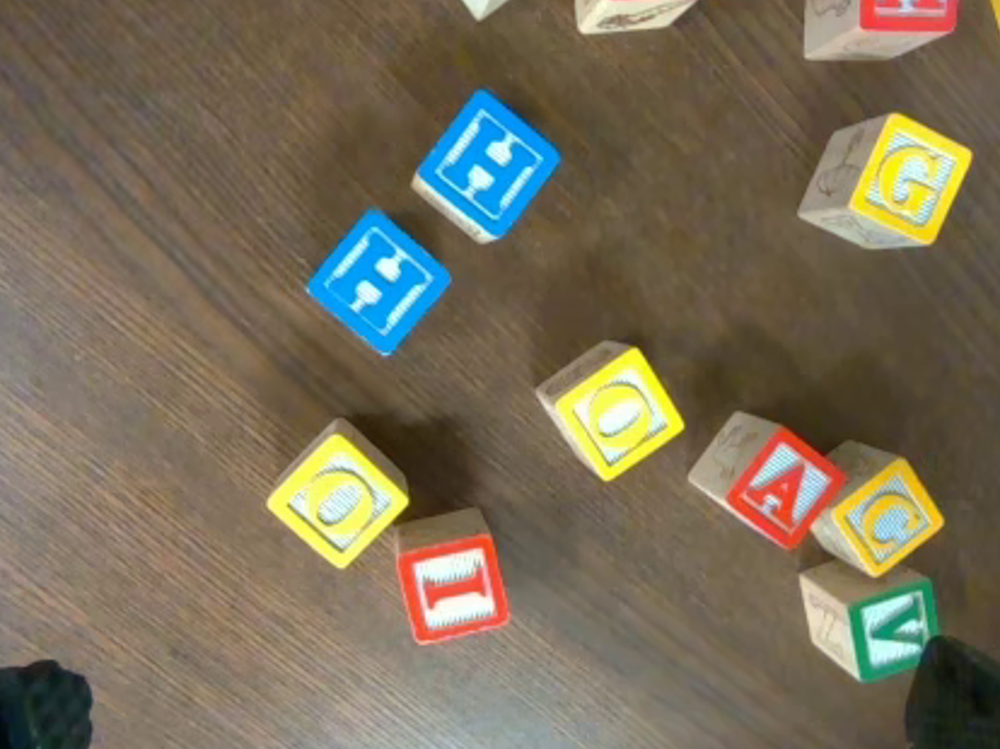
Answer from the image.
Q: Against the block at (341, 494), is the red-lettered cube at (759, 469) positioned right or left in this shot?
Options: right | left
A: right
Q: Does the red-lettered cube at (759, 469) have a width smaller than 20mm?
Options: Yes | No
A: No
